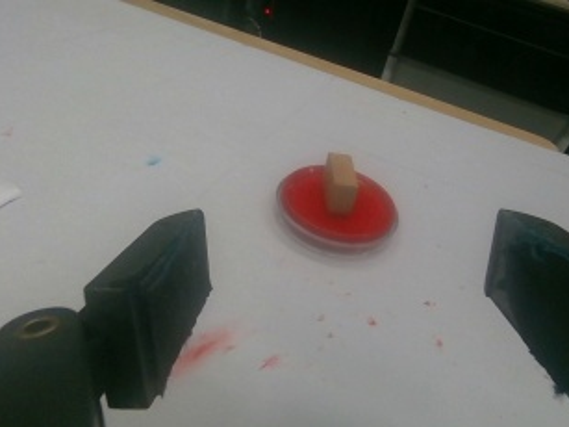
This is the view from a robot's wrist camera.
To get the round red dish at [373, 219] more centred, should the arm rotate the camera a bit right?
yes
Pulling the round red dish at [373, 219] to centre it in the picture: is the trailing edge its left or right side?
right
